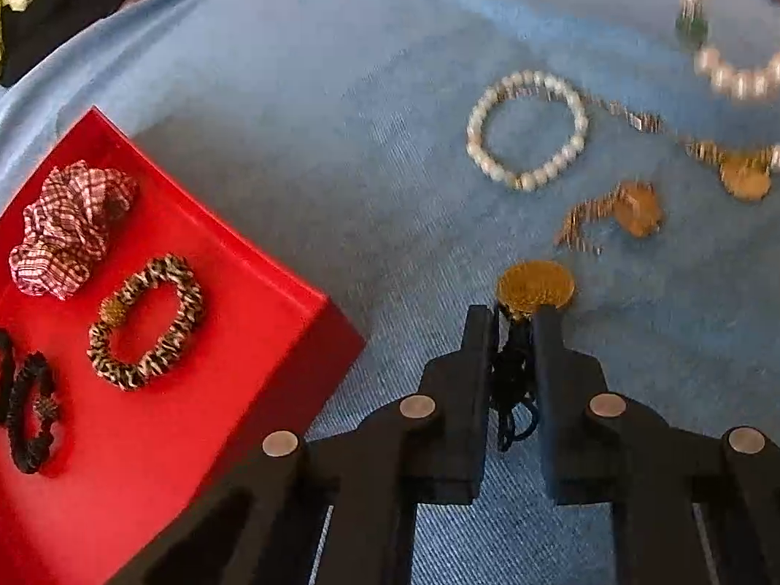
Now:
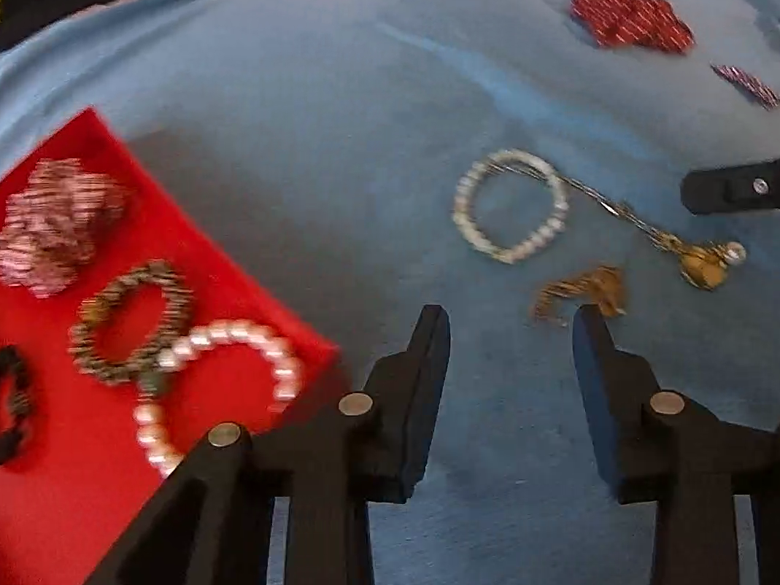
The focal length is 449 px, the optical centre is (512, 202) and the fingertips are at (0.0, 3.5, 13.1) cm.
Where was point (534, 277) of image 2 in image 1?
[558, 202]
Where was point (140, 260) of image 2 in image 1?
[151, 253]
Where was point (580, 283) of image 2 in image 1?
[609, 203]
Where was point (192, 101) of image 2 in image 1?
[194, 86]
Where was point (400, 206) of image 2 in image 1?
[408, 147]
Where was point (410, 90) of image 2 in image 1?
[409, 32]
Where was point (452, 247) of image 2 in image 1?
[467, 181]
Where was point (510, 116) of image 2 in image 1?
[517, 40]
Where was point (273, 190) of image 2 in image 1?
[276, 154]
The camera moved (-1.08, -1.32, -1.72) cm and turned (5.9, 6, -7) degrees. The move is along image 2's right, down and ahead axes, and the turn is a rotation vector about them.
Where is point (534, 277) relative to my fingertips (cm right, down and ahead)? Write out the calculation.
Same point in image 1: (558, 202)
Lens distortion: small
With the camera's turn undone = (558, 202) rotated by (-5.9, -6, 7) degrees = (508, 251)
Parallax in x = 508 − 534 = -26 px
Pixels from centre = 508 − 512 = -4 px
Depth = (focal length × move right − pixels from centre × move ahead) / parallax = (449 × (-1.08) − (-4) × (-1.72)) / (-26) = (-484.92 − 6.88) / (-26) = -491.8 / (-26) = 18.9 cm
Right of the camera = (x − centre x) × depth / focal length = (534 − 512) × 18.9 / 449 = 0.9 cm
Down from the camera = (y − centre y) × depth / focal length = (277 − 202) × 18.9 / 449 = 3.2 cm
Offset = (right, down, depth) − fingertips = (0.9, 3.2, 18.9) − (0.0, 3.5, 13.1) = (0.9, -0.3, 5.8) cm
Between the fingers? no
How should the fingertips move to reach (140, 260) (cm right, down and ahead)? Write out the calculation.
Same point in image 1: (151, 253)
Lens distortion: noticeable, but triangulation still works here
With the camera's turn undone = (151, 253) rotated by (-5.9, -6, 7) degrees = (54, 255)
Parallax in x = 54 − 140 = -86 px
Pixels from centre = 54 − 512 = -458 px
Depth = (focal length × move right − pixels from centre × move ahead) / parallax = (449 × (-1.08) − (-458) × (-1.72)) / (-86) = (-484.92 − 787.76) / (-86) = -1272.68 / (-86) = 14.8 cm
Right of the camera ≈ -16.6 cm
Down from the camera ≈ 2.6 cm
Offset = (right, down, depth) − fingertips = (-16.6, 2.6, 14.8) − (0.0, 3.5, 13.1) = (-16.6, -0.9, 1.7) cm
Between the fingers? no
